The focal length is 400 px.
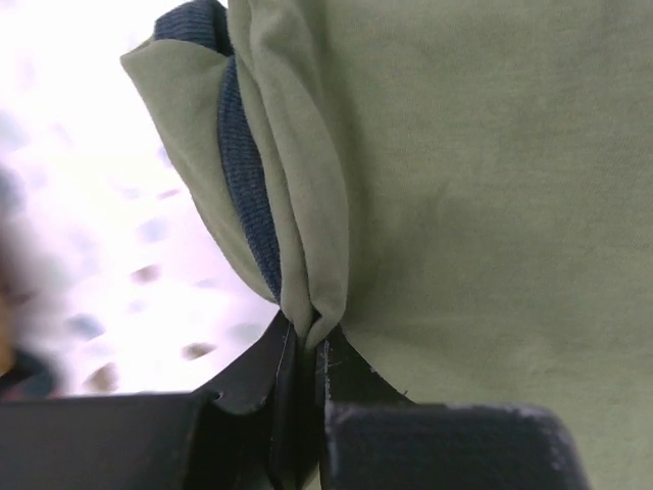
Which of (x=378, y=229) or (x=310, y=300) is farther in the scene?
(x=378, y=229)

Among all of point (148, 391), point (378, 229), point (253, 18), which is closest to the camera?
point (253, 18)

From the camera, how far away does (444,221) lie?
0.447 feet

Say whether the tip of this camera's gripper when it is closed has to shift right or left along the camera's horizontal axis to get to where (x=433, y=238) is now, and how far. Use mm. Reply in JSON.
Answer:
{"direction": "right", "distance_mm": 43}

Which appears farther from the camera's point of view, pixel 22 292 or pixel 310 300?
pixel 22 292

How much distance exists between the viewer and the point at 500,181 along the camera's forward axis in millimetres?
129

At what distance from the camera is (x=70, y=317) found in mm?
198

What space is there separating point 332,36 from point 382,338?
10.9 centimetres

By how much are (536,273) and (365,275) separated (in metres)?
0.060

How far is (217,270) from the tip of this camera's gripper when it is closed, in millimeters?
49

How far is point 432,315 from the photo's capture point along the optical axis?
15.0 cm

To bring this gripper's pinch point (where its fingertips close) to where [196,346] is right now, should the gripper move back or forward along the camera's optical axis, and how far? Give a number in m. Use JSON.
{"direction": "forward", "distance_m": 0.044}

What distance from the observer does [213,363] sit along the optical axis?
19.5 cm

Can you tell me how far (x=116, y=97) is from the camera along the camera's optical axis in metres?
0.145

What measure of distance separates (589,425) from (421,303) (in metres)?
0.087

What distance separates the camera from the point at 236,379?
0.265 feet

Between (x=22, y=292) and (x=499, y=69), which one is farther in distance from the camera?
(x=22, y=292)

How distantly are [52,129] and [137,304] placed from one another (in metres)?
0.082

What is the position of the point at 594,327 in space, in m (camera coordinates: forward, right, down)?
(0.143, 0.095, 0.029)

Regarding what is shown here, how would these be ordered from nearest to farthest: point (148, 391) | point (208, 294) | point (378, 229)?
point (378, 229) < point (208, 294) < point (148, 391)

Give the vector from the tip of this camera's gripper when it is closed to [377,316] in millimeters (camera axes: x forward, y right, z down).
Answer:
(6, 25, 2)

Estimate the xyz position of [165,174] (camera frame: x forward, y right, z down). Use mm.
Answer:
(155, -65, -29)

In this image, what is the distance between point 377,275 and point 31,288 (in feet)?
0.563

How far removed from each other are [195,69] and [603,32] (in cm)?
11.8

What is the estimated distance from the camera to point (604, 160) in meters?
0.123

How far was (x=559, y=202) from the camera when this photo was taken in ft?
0.424

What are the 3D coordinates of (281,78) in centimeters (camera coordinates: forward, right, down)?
(11.3, -1.5, -4.8)
